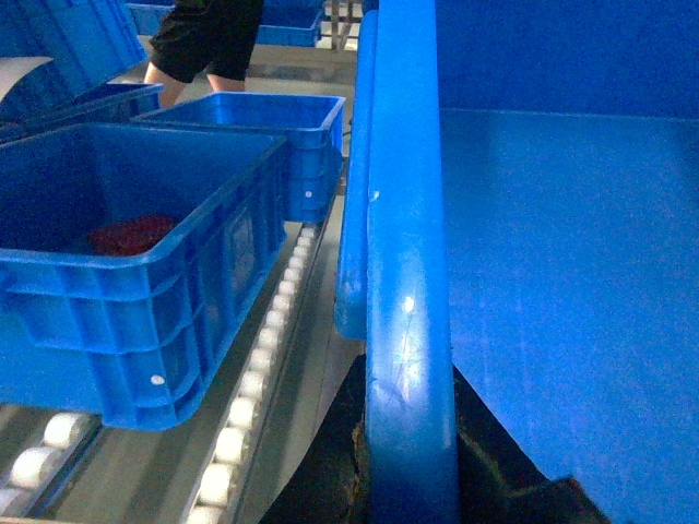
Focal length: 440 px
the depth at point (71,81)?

That's 77.1 cm.

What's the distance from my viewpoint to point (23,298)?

30.4 cm, roughly.

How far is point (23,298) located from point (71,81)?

It comes to 64.3 cm.

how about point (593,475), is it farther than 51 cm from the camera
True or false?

false

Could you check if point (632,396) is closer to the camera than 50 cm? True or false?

true

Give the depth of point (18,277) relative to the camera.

Looks like 29.3 cm.

